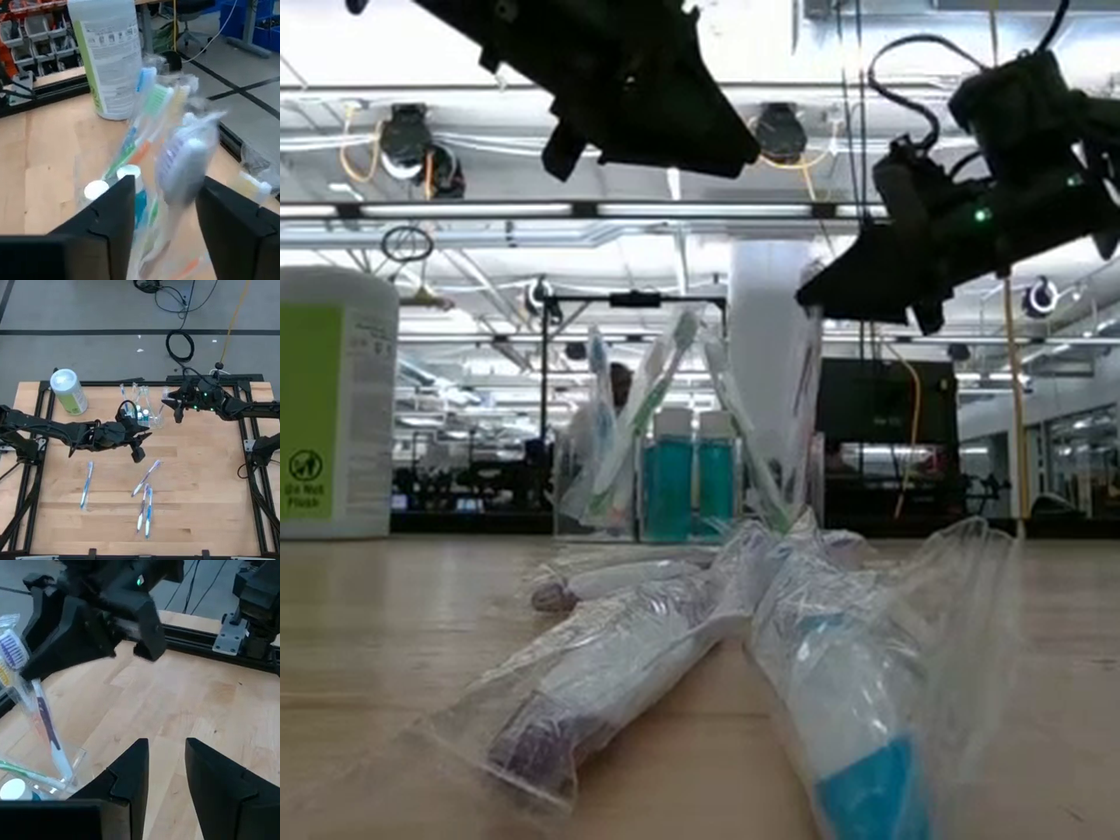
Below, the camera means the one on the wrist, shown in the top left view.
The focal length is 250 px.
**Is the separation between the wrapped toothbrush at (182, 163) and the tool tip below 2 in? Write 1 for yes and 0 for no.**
1

